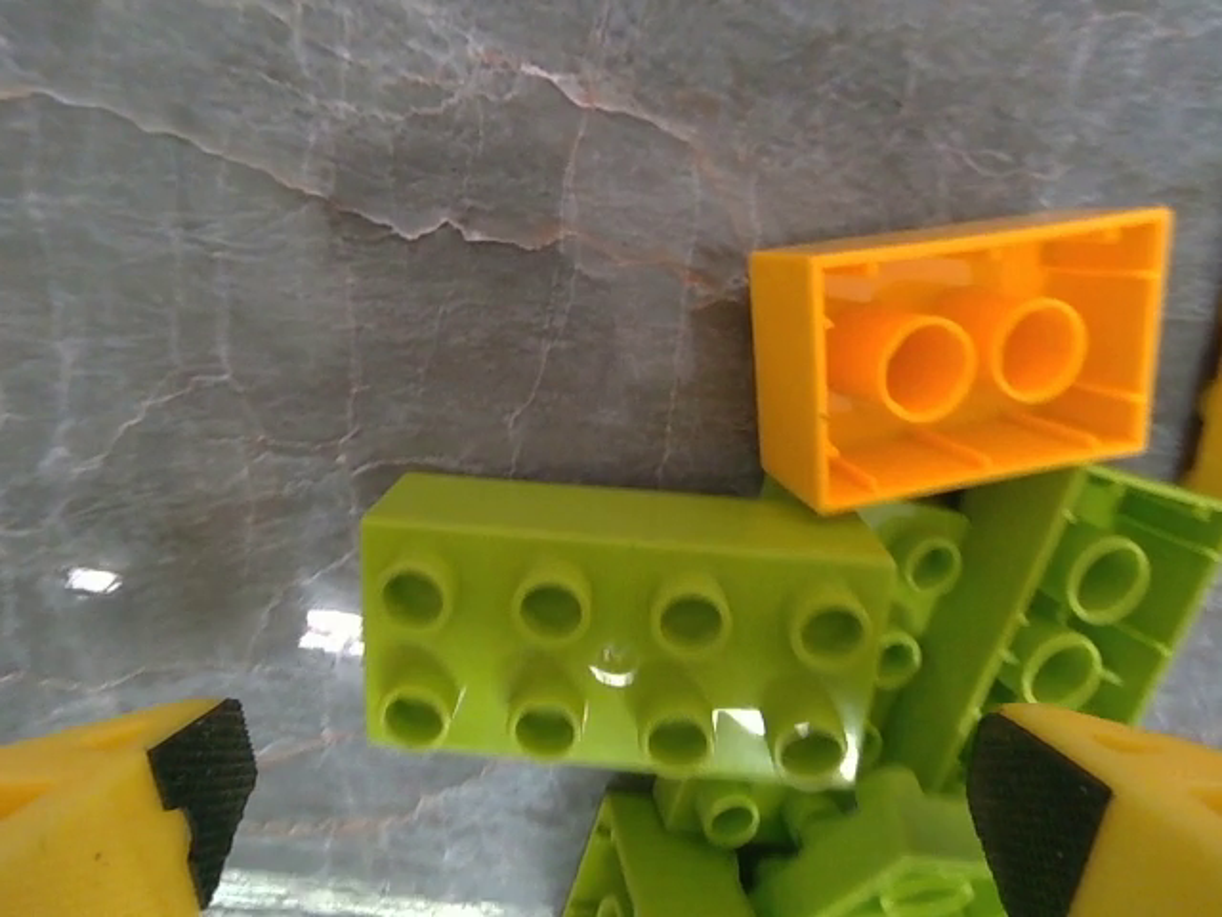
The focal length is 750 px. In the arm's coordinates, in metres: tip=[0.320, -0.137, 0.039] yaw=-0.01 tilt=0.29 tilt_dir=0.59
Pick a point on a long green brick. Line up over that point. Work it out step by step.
Long green brick: at (631, 640)
Going straight down, the gripper lands at: (611, 738)
Error right in the picture: about 0.003 m
Error up in the picture: about 0.013 m
Picture right, in the arm's axes = (cos(yaw), sin(yaw)) = (cos(-0.01), sin(-0.01)) = (1.000, -0.010)
Picture up, in the arm's axes = (-sin(yaw), cos(yaw)) = (0.010, 1.000)
Move = error right * picture right + error up * picture up = 0.003 * (1.000, -0.010) + 0.013 * (0.010, 1.000) = (0.003, 0.013) m
New position = tip + move = (0.320, -0.137) + (0.003, 0.013) = (0.323, -0.124) m
Length of the move = sqrt(0.003^2 + 0.013^2) = 0.013 m
Lined up before the move (within 0.02 m)? 0.013 < 0.02, so yes
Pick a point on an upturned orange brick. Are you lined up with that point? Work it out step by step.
Upturned orange brick: at (965, 362)
Going straight down, the gripper lands at: (611, 738)
Error right in the picture: about 0.047 m
Error up in the picture: about 0.043 m
Picture right, in the arm's axes = (cos(yaw), sin(yaw)) = (cos(-0.01), sin(-0.01)) = (1.000, -0.010)
Picture up, in the arm's axes = (-sin(yaw), cos(yaw)) = (0.010, 1.000)
Move = error right * picture right + error up * picture up = 0.047 * (1.000, -0.010) + 0.043 * (0.010, 1.000) = (0.047, 0.043) m
New position = tip + move = (0.320, -0.137) + (0.047, 0.043) = (0.367, -0.094) m
Length of the move = sqrt(0.047^2 + 0.043^2) = 0.064 m
Lined up (within 0.02 m)? 0.064 >= 0.02, so no
